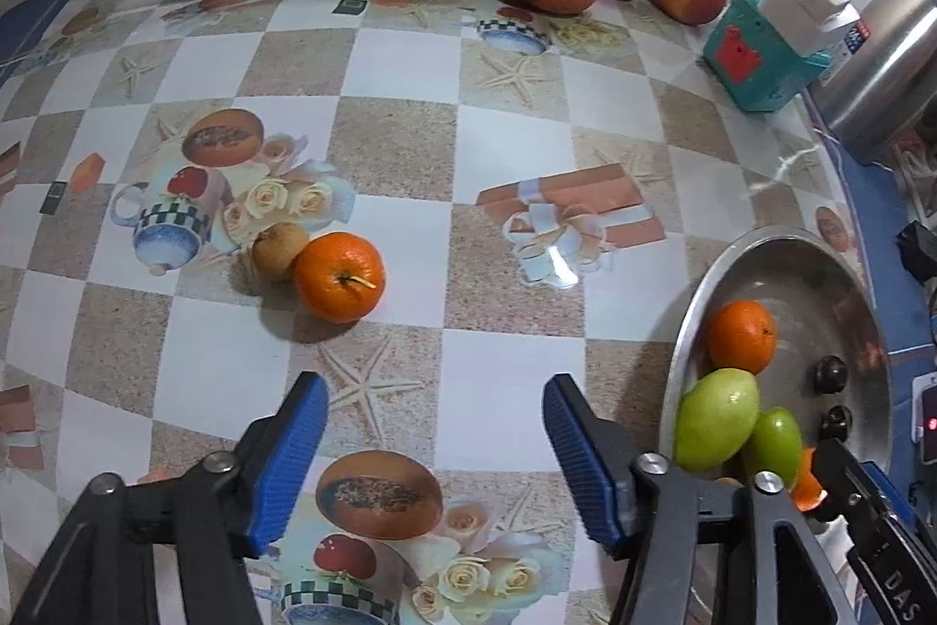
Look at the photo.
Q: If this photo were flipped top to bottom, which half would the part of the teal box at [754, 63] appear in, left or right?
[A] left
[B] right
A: B
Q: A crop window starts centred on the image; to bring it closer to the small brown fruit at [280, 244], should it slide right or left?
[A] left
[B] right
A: A
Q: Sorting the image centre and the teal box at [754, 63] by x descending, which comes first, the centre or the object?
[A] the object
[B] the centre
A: A
